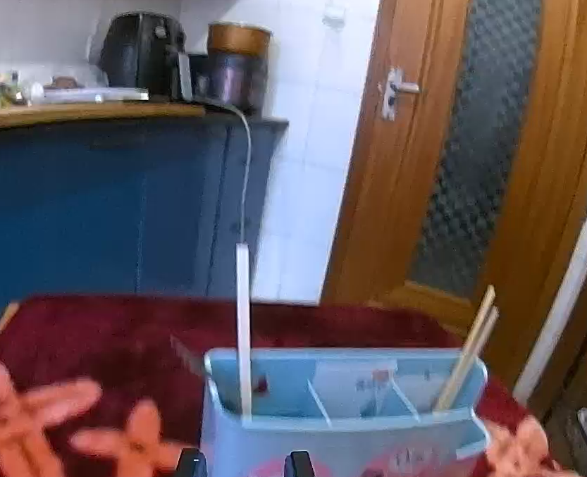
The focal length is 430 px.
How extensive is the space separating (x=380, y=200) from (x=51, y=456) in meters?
1.350

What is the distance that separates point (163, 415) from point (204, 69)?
1301mm

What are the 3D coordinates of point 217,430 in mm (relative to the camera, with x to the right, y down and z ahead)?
(-35, 89, 188)

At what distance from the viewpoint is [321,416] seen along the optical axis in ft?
0.808

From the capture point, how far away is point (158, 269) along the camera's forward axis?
1.092m

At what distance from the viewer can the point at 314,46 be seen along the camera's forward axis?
1506mm

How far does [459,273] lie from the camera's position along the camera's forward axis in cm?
148.2

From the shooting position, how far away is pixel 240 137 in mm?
1334

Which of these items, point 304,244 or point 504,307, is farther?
point 304,244

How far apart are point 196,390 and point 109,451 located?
102 millimetres

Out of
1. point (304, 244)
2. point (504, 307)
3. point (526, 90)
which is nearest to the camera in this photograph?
point (526, 90)

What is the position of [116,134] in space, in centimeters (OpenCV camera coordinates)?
(-34.1, -22.4, 80.8)

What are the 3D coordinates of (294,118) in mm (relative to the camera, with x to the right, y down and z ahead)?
(12, -455, 1595)

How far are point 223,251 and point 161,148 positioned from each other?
535mm

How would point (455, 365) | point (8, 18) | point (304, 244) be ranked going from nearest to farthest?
point (455, 365) → point (8, 18) → point (304, 244)

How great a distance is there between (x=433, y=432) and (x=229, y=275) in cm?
136.7

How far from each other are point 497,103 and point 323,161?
66.4 centimetres

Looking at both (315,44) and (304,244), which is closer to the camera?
(315,44)

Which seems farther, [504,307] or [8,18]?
[504,307]

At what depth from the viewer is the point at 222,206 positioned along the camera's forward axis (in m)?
1.343

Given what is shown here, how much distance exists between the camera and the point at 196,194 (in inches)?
46.61

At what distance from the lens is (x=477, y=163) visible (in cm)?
138.0

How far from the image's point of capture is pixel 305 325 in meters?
0.497
